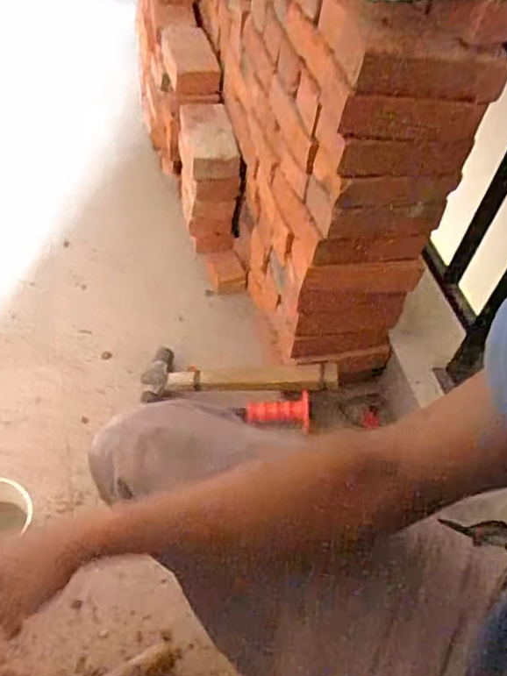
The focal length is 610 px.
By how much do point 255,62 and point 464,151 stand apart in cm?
32.5

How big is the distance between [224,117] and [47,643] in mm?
823

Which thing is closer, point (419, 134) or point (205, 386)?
point (419, 134)

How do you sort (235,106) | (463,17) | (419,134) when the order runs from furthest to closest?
1. (235,106)
2. (419,134)
3. (463,17)

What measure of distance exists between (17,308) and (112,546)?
2.121 ft

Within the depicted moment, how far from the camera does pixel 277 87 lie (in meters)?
0.799

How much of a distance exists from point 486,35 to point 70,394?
70.7cm

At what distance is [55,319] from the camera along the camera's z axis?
1.023m

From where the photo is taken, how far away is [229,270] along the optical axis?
1076mm

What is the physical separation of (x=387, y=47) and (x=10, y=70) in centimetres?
118.1

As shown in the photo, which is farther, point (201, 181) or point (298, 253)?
point (201, 181)

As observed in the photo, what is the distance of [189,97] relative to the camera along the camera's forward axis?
3.560 ft

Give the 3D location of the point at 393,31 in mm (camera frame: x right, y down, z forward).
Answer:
(126, -277, 577)

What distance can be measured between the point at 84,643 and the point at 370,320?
56.9cm

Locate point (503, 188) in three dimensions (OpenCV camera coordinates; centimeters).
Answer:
(30.6, -18.2, 77.6)

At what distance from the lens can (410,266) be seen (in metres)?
0.833

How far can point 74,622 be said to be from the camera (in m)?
0.720

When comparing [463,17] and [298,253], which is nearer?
[463,17]

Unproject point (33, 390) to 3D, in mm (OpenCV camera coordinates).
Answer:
(-342, 82, 926)

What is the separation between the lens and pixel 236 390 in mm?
902

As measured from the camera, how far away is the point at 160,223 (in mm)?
1328

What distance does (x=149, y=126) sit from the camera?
1.315 meters

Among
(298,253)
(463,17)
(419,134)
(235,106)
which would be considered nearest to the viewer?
(463,17)
